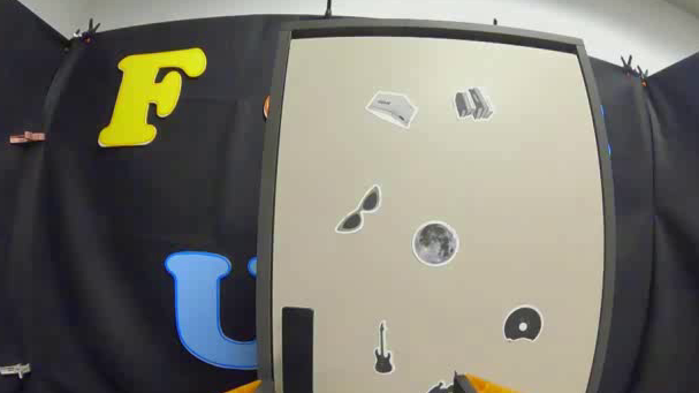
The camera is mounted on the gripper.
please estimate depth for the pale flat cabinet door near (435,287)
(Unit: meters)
0.350 meters
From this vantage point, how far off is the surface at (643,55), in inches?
41.1 inches
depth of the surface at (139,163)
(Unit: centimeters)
83.9 centimeters
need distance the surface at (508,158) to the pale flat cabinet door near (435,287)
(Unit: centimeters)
16.9 centimeters
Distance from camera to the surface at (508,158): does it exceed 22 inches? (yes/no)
no
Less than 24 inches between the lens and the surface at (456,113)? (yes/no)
yes
